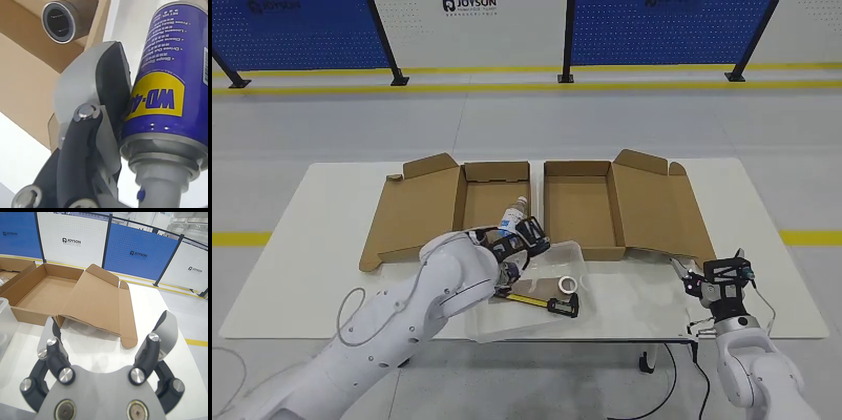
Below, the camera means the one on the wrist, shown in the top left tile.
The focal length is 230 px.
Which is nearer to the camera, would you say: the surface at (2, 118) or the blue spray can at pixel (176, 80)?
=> the blue spray can at pixel (176, 80)
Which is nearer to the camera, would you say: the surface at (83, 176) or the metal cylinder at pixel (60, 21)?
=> the surface at (83, 176)
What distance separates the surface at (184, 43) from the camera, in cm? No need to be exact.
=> approx. 12 centimetres
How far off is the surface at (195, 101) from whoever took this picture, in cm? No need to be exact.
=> approx. 10 centimetres
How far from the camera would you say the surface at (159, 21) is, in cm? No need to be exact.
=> approx. 13 centimetres
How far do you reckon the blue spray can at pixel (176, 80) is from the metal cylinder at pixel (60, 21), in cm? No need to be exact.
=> approx. 24 centimetres
